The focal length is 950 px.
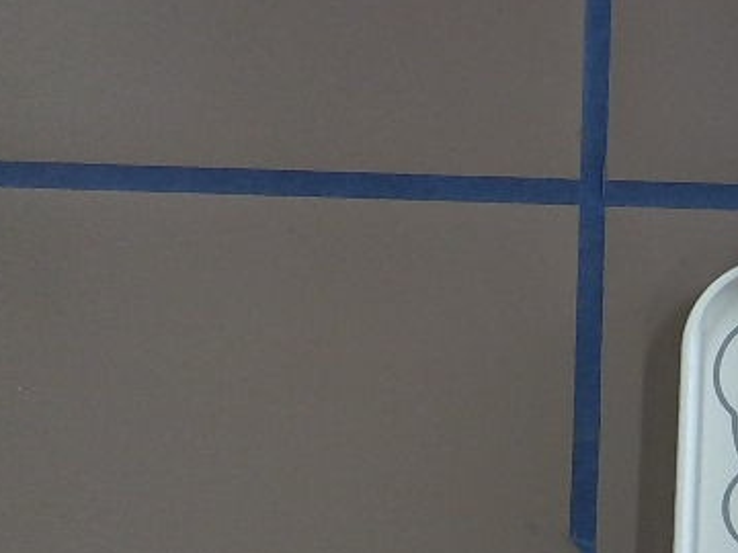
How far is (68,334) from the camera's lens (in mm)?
369

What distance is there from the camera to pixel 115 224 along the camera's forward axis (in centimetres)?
37.1

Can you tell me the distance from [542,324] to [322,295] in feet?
0.274

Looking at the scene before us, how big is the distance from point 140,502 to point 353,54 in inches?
7.38

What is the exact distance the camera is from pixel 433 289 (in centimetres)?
36.0

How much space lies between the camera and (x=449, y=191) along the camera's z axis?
1.190 ft

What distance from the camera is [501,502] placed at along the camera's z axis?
1.151 feet

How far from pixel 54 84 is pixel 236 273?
100 mm

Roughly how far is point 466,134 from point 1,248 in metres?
0.181

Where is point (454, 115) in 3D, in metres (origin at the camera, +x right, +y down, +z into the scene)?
(0.032, -0.061, 0.365)

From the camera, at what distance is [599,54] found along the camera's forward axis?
0.363m

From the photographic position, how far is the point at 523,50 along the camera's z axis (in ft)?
1.198

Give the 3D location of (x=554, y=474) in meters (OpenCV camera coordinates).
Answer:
(0.070, 0.074, 0.350)

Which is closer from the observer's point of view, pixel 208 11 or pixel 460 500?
pixel 460 500

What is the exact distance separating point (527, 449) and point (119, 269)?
16.8 centimetres

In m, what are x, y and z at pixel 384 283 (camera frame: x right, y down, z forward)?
(0.006, 0.003, 0.362)

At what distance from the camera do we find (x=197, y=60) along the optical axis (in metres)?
0.374

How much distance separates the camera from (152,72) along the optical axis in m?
0.375

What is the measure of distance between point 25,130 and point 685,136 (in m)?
0.250

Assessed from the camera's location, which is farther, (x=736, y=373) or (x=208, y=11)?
(x=208, y=11)
